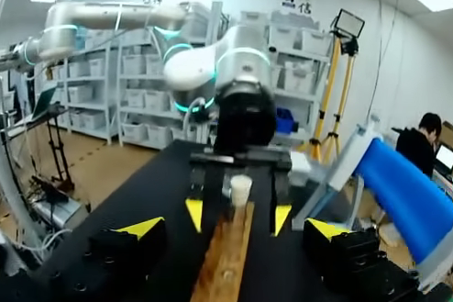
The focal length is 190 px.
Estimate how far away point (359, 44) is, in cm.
178.6
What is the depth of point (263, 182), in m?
0.603
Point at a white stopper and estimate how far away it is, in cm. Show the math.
Position in the image: (241, 184)
Edge pixels: (241, 174), (241, 206)
Apparent span = 206 - 174 = 32 px
True span ≈ 3.5 cm
Distance = focal length · true span / apparent span = 190 · 3.5 / 32 = 20.8 cm
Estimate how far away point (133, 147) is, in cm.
235.0
